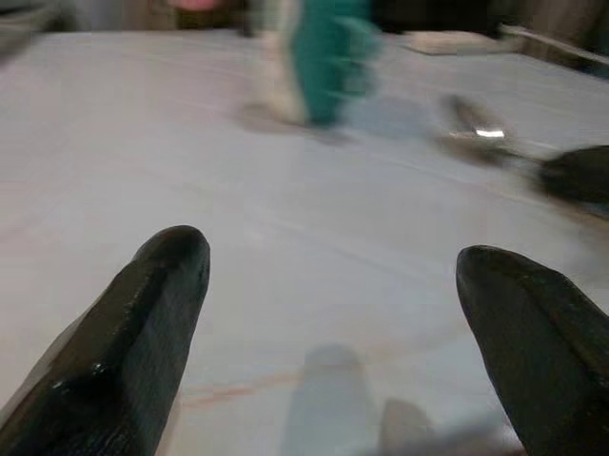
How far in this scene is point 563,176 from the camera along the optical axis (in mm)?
240

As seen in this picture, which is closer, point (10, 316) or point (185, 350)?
point (185, 350)

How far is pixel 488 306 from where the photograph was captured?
3.39 inches

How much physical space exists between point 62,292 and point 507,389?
0.556 feet

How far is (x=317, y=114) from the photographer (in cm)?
31.0

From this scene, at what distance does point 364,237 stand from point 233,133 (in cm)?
15.8

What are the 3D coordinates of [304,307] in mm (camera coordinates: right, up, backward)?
(-2, -34, -165)

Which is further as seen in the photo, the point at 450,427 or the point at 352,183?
the point at 352,183

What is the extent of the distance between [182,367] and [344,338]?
8.2 cm

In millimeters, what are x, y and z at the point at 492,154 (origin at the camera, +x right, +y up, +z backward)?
(142, 57, -296)

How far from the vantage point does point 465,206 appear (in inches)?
9.28

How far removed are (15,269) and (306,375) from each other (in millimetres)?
142

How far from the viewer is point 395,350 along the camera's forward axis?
5.91 inches

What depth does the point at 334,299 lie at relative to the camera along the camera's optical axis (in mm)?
170

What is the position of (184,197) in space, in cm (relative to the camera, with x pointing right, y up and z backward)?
(-7.4, 1.9, -22.9)

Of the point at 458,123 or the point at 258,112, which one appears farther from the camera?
the point at 258,112

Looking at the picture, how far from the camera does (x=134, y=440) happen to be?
2.47 inches

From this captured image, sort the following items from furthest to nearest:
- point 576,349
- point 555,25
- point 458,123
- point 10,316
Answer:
point 555,25, point 458,123, point 10,316, point 576,349

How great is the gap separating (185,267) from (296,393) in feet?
0.245

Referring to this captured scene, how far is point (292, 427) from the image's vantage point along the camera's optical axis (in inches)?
4.91

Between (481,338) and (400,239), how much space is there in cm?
11.9

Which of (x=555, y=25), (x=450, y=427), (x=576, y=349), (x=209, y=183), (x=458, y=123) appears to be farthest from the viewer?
(x=555, y=25)

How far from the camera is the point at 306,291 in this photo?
172 millimetres
